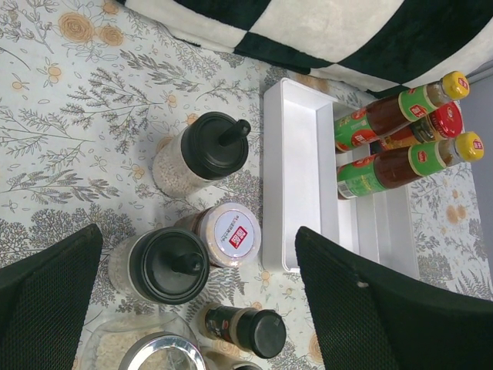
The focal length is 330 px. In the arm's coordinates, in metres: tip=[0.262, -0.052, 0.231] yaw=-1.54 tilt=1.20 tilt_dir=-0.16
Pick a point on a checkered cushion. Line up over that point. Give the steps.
Checkered cushion: at (385, 45)
Spot straight below the gripper: (126, 253)
Offset right in the image ~ 0.321 m
Offset up in the image ~ 0.286 m
Image right, in the arm's axes = (cos(yaw), sin(yaw)) = (cos(-1.54), sin(-1.54)) = (0.031, -1.000)
Image up, in the arm's axes = (-sin(yaw), cos(yaw)) = (1.000, 0.031)
Move = offset right * image right + offset up * image up = 0.321 * (0.031, -1.000) + 0.286 * (1.000, 0.031) = (0.296, -0.312) m
Target = tip + move = (0.262, -0.052) + (0.296, -0.312) = (0.558, -0.364) m
Distance to move = sqrt(0.296**2 + (-0.312)**2) = 0.430 m
Lined up before moving (within 0.02 m)? 0.430 >= 0.02, so no
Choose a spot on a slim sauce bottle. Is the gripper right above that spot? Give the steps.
Slim sauce bottle: at (389, 113)
Spot straight below the gripper: (126, 253)
Offset right in the image ~ 0.330 m
Offset up in the image ~ 0.195 m
Image right, in the arm's axes = (cos(yaw), sin(yaw)) = (cos(-1.54), sin(-1.54)) = (0.031, -1.000)
Image up, in the arm's axes = (-sin(yaw), cos(yaw)) = (1.000, 0.031)
Move = offset right * image right + offset up * image up = 0.330 * (0.031, -1.000) + 0.195 * (1.000, 0.031) = (0.205, -0.324) m
Target = tip + move = (0.262, -0.052) + (0.205, -0.324) = (0.467, -0.376) m
Distance to move = sqrt(0.205**2 + (-0.324)**2) = 0.383 m
Lined up (within 0.02 m)? 0.383 >= 0.02, so no
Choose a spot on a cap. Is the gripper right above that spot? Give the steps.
Cap: at (468, 144)
Spot straight below the gripper: (126, 253)
Offset right in the image ~ 0.339 m
Offset up in the image ~ 0.123 m
Image right, in the arm's axes = (cos(yaw), sin(yaw)) = (cos(-1.54), sin(-1.54)) = (0.031, -1.000)
Image up, in the arm's axes = (-sin(yaw), cos(yaw)) = (1.000, 0.031)
Move = offset right * image right + offset up * image up = 0.339 * (0.031, -1.000) + 0.123 * (1.000, 0.031) = (0.134, -0.335) m
Target = tip + move = (0.262, -0.052) + (0.134, -0.335) = (0.396, -0.387) m
Distance to move = sqrt(0.134**2 + (-0.335)**2) = 0.361 m
Lined up (within 0.02 m)? 0.361 >= 0.02, so no
